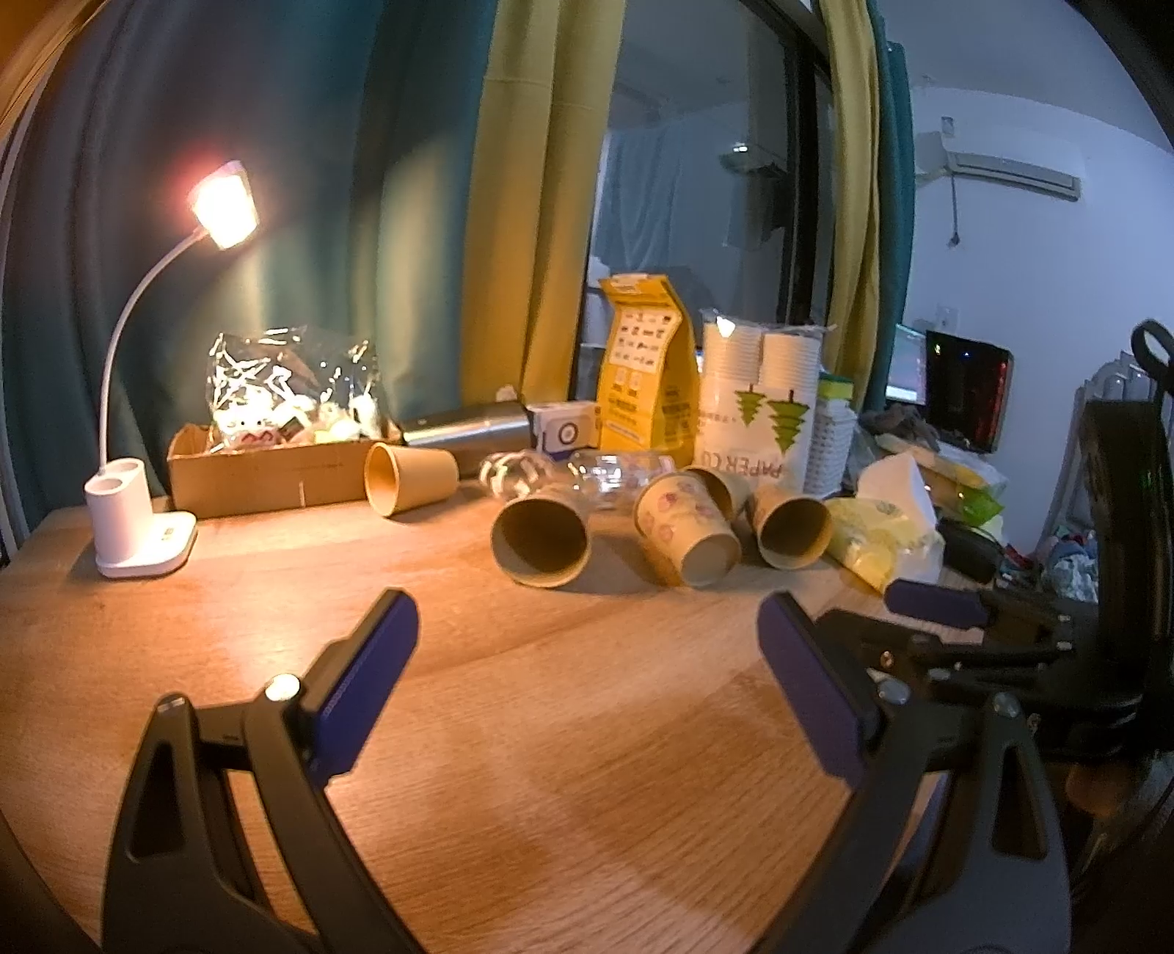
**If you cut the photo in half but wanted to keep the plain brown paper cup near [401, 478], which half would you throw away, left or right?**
right

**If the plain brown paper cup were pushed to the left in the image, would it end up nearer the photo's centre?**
no

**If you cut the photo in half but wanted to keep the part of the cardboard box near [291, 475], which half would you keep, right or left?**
left

